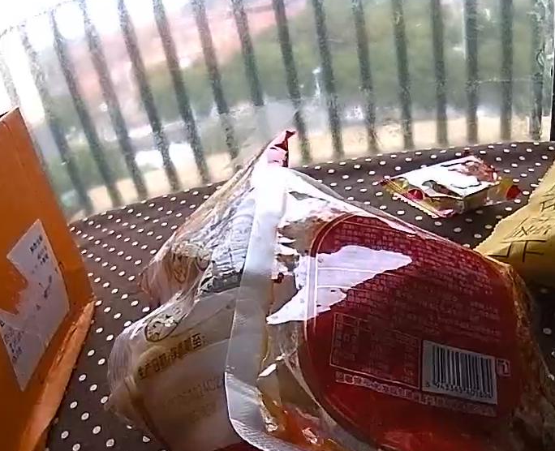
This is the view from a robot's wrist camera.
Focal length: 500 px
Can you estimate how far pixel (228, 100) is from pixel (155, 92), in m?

Around 0.084 m.

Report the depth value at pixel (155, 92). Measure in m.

Around 0.551 m.

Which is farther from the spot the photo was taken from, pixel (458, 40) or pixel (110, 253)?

Pixel (458, 40).

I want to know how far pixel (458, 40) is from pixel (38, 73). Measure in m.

Around 0.467 m.

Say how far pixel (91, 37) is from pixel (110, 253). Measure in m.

Around 0.315 m.

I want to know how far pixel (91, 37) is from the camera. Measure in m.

Around 0.510 m.

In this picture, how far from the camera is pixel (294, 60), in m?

Around 0.535 m.

